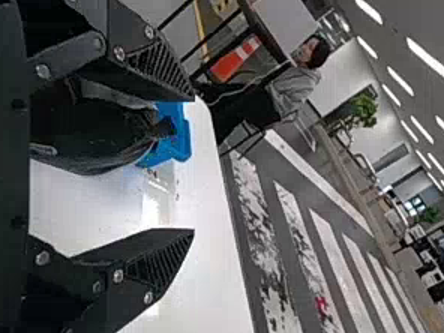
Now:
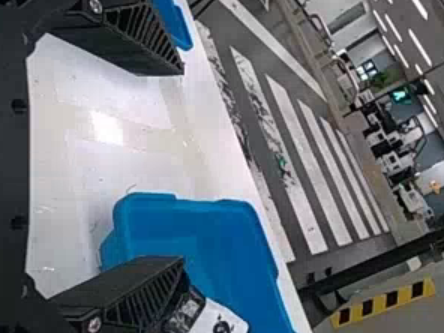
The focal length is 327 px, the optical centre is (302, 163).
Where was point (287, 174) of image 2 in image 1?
[328, 320]
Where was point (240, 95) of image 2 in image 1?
[281, 228]
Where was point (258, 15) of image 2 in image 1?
[305, 155]
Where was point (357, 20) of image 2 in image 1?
[401, 159]
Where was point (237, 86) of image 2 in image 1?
[278, 219]
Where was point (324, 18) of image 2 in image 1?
[369, 158]
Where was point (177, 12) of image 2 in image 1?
[184, 125]
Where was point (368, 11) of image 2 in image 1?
[410, 151]
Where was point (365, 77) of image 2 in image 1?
[413, 212]
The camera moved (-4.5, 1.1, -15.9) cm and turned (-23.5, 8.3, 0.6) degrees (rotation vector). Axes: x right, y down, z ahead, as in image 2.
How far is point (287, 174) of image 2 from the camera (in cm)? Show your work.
Same point in image 1: (328, 320)
Lens distortion: small
With the camera's turn undone = (328, 320) rotated by (23.5, -8.3, -0.6) degrees = (280, 175)
Parallax in x = 280 - 287 = -7 px, too small to triangulate
Depth ≈ 306.4 cm
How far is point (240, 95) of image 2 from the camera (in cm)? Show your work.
Same point in image 1: (281, 228)
Lens distortion: small
With the camera's turn undone = (281, 228) rotated by (23.5, -8.3, -0.6) degrees = (232, 92)
Parallax in x = 232 - 240 = -8 px, too small to triangulate
Depth ≈ 300.4 cm
